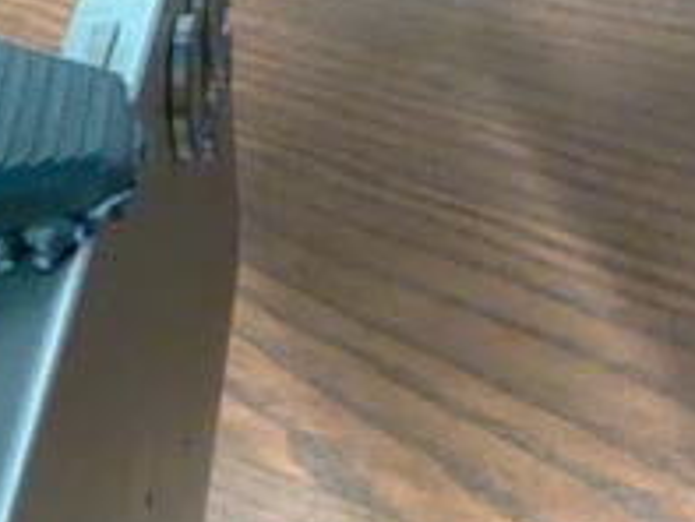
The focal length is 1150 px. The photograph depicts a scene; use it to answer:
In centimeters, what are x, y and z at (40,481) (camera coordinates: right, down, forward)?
(-2.1, 1.5, 7.7)

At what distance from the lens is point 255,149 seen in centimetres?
36.0

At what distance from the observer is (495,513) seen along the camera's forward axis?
302mm

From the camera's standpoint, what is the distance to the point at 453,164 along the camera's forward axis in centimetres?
34.5

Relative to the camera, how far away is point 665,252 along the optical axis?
0.32 metres

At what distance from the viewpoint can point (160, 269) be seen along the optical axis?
0.12 metres

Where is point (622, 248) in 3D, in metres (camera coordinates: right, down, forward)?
(0.072, -0.003, 0.324)

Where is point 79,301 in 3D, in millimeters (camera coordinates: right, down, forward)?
(-20, 3, 85)

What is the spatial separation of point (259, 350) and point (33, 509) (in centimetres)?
25.9

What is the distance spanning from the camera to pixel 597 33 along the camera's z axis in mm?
351

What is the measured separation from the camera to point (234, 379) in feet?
1.09

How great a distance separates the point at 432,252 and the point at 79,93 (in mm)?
252

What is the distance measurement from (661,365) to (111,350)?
0.769 ft

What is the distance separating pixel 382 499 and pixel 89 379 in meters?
0.23

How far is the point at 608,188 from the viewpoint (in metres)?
0.33

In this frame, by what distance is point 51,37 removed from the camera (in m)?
0.40
